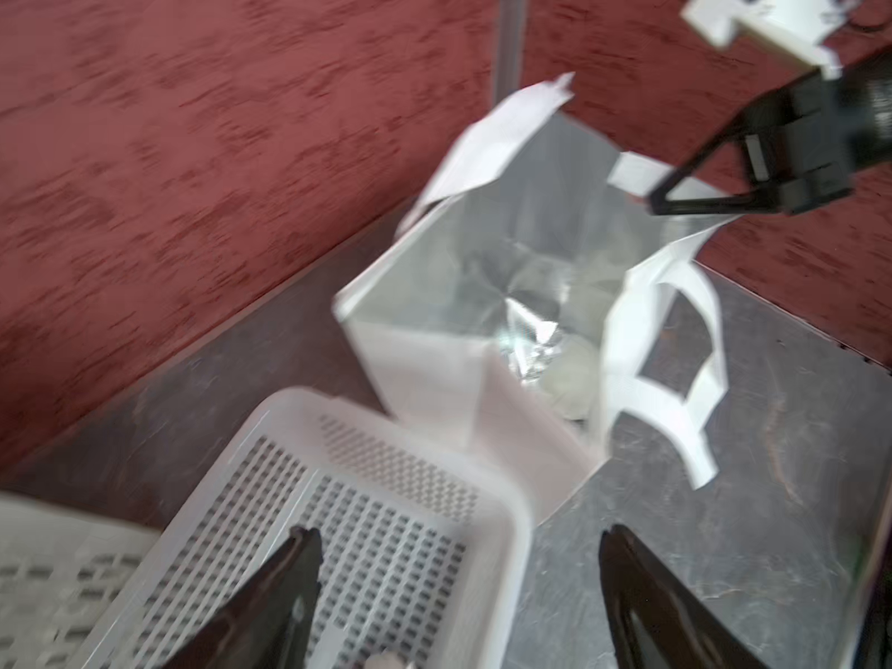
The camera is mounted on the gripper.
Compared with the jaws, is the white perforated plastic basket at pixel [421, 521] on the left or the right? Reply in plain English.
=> Left, as far as I can tell.
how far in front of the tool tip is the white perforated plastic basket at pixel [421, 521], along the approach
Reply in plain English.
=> Roughly 20.5 cm ahead of the tips.
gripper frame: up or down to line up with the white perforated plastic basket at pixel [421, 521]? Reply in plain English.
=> It's down in the gripper's frame.
